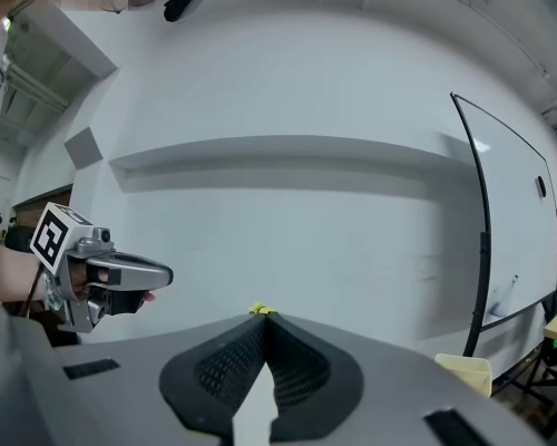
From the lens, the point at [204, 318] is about 27in away.
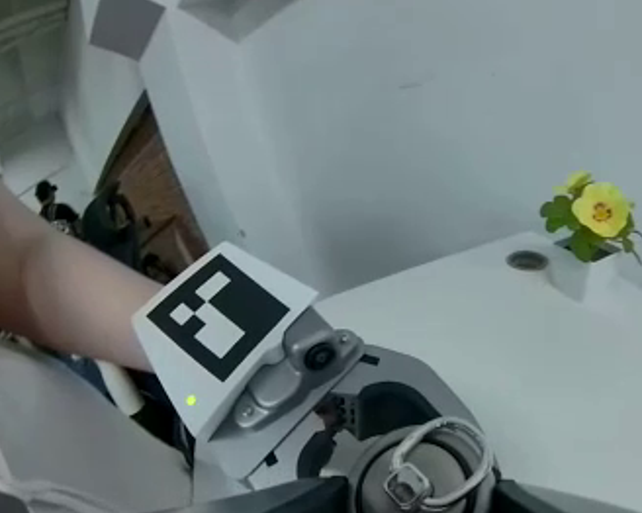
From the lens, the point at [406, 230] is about 32in away.
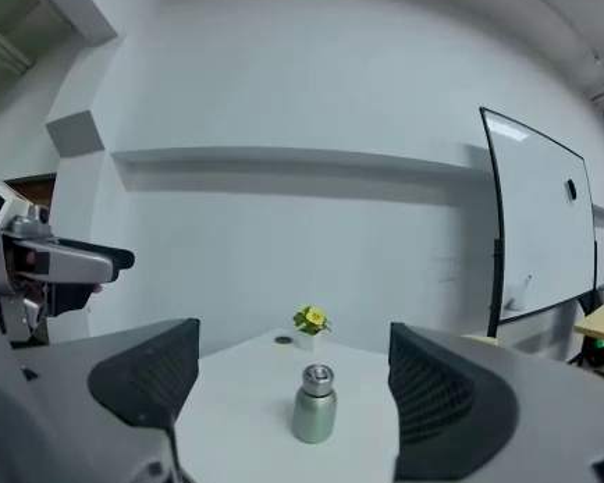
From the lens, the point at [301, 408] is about 13in away.
